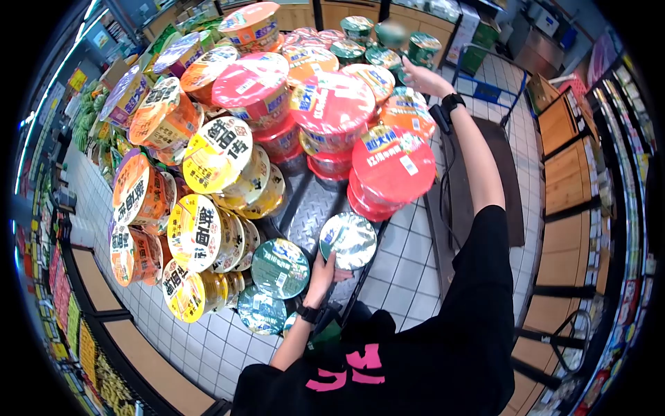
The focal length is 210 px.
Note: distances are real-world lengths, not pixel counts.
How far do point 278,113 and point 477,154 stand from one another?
364mm

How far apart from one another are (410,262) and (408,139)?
129.8 cm

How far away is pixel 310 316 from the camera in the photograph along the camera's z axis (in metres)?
0.427

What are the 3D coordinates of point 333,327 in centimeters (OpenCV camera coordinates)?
(-1.0, 30.9, 47.6)

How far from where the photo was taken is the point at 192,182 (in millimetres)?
306

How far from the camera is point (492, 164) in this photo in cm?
28.9

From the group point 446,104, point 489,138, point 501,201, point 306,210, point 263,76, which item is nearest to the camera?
point 501,201

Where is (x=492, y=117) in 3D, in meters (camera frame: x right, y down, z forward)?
(1.671, -0.947, 1.708)

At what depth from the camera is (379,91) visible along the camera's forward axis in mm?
465

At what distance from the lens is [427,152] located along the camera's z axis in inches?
13.96

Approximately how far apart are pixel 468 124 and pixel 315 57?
1.268 ft

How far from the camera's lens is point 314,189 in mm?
633

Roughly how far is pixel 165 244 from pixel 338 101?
1.648 ft

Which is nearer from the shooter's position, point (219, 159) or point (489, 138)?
point (219, 159)

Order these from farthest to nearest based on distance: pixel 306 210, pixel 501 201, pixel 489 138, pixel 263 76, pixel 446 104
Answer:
pixel 489 138, pixel 306 210, pixel 446 104, pixel 263 76, pixel 501 201

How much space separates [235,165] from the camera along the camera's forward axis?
310mm

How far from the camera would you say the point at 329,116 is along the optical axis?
33.1cm

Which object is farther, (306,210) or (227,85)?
(306,210)

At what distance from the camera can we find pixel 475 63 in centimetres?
157.3

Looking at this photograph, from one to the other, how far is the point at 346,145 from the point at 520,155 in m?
2.377

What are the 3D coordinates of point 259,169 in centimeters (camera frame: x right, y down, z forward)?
(-15.6, -7.2, 40.5)

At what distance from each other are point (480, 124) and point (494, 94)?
16.75 inches

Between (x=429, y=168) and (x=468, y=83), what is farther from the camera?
(x=468, y=83)
